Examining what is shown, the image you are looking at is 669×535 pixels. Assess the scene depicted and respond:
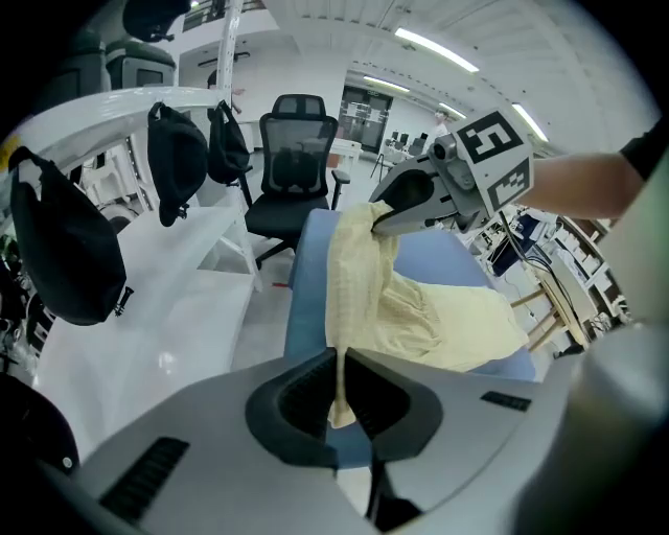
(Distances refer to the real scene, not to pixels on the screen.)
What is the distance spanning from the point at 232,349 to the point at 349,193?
2578 millimetres

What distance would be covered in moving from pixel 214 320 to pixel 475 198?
0.95 meters

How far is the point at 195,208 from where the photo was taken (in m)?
0.52

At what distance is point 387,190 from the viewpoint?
7.48 inches

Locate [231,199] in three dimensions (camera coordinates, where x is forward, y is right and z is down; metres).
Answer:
(0.536, -0.424, -0.288)

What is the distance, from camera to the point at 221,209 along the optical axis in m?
0.53

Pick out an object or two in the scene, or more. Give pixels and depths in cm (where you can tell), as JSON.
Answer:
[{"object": "black office chair", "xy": [294, 158], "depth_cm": 93.6}, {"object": "pants", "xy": [361, 281]}]

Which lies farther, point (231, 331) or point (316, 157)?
point (316, 157)

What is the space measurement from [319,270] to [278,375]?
283 millimetres

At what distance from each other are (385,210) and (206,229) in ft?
1.83

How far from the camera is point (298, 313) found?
0.26 m

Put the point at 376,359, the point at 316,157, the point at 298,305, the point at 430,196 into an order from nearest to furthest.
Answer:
the point at 376,359 < the point at 430,196 < the point at 298,305 < the point at 316,157

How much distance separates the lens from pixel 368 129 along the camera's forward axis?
13.040 feet

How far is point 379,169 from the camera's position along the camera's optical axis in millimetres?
3570

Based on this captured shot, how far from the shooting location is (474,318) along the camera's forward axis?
29.5 centimetres

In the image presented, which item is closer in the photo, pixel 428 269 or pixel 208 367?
pixel 428 269

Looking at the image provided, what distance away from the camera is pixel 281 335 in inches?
32.62

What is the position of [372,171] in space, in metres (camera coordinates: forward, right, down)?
(3.585, 0.914, -2.513)
